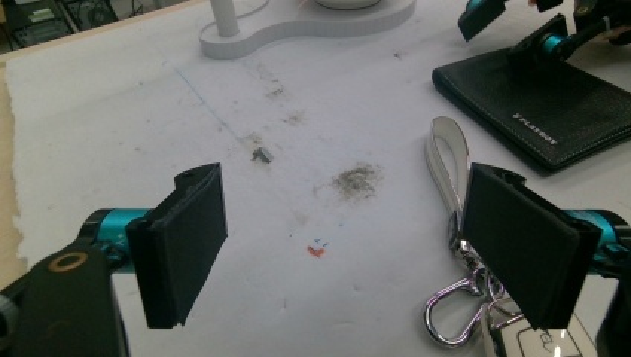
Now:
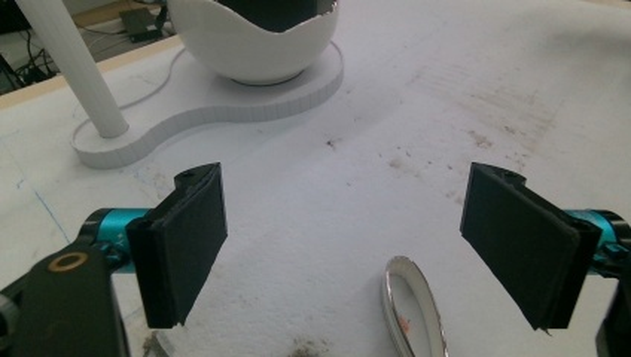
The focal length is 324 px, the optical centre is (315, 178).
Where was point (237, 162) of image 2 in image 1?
[320, 62]
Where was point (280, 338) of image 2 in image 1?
[347, 161]
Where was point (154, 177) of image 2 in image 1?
[257, 66]
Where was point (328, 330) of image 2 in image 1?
[382, 161]
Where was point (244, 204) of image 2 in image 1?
[325, 87]
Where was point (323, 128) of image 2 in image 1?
[392, 45]
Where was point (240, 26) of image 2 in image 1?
out of view
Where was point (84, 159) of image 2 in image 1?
[206, 51]
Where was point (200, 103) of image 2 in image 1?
[293, 18]
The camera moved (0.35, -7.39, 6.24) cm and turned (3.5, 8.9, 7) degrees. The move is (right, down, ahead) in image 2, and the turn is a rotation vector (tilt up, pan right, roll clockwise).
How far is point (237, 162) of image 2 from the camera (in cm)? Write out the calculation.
Same point in image 1: (320, 62)
Lens distortion: small
Without the rotation = (320, 62) rotated by (-3.5, -8.9, -7) degrees = (257, 86)
Disparity in y = 86 - 162 = -76 px
Pixels from centre = 86 - 178 = -92 px
Depth = (focal length × move down - pixels from centre × move ahead) / disparity = (324 × (-7.39) - (-92) × 6.24) / (-76) = (-2394.36 - (-574.08)) / (-76) = -1820.28 / (-76) = 24.0 cm
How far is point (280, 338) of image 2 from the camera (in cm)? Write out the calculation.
Same point in image 1: (347, 161)
Lens distortion: small
Without the rotation = (347, 161) rotated by (-3.5, -8.9, -7) degrees = (296, 180)
Disparity in y = 180 - 338 = -158 px
Pixels from centre = 180 - 178 = 2 px
Depth = (focal length × move down - pixels from centre × move ahead) / disparity = (324 × (-7.39) - 2 × 6.24) / (-158) = (-2394.36 - 12.48) / (-158) = -2406.84 / (-158) = 15.2 cm
